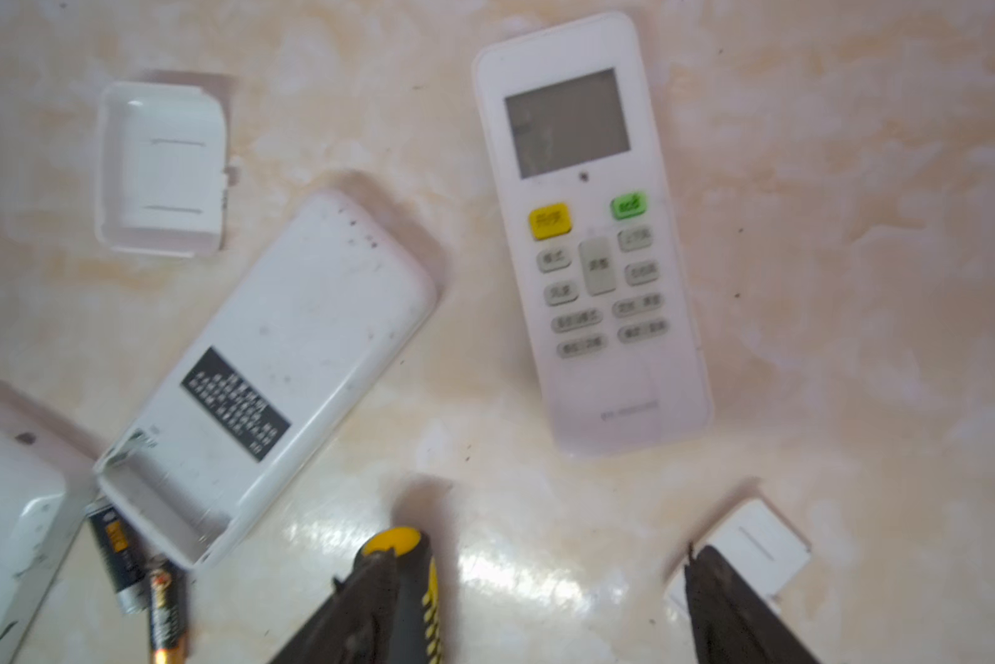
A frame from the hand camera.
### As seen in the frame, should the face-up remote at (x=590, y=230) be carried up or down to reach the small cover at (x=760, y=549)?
Down

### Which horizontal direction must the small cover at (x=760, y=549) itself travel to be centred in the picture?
Left

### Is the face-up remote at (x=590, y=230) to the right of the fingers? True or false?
True

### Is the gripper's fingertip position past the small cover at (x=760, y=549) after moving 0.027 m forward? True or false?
False

